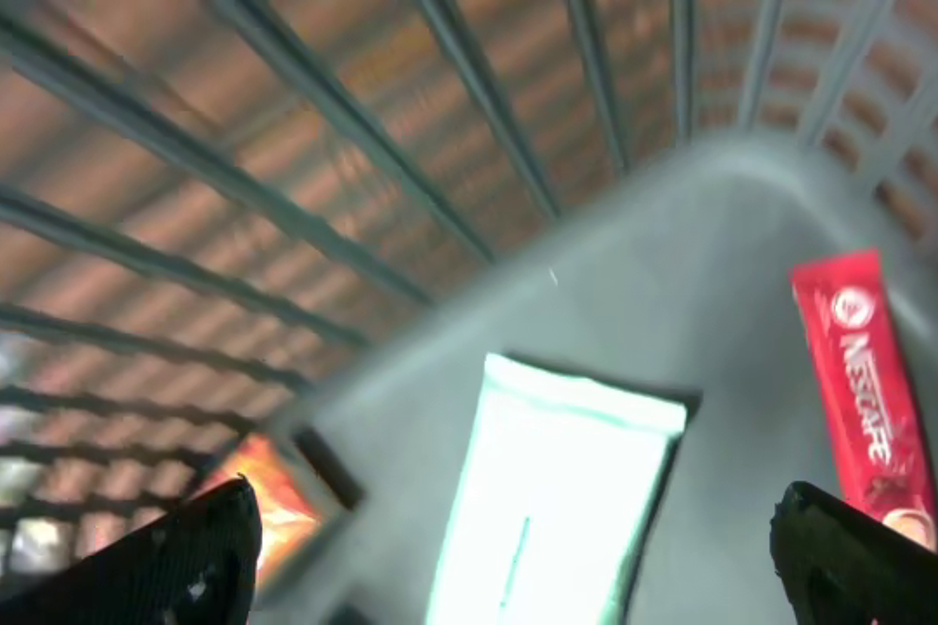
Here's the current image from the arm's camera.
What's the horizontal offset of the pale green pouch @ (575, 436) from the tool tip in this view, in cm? Right 2.8 cm
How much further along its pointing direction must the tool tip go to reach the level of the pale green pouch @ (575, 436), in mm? 141 mm
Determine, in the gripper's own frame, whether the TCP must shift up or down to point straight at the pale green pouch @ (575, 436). Down
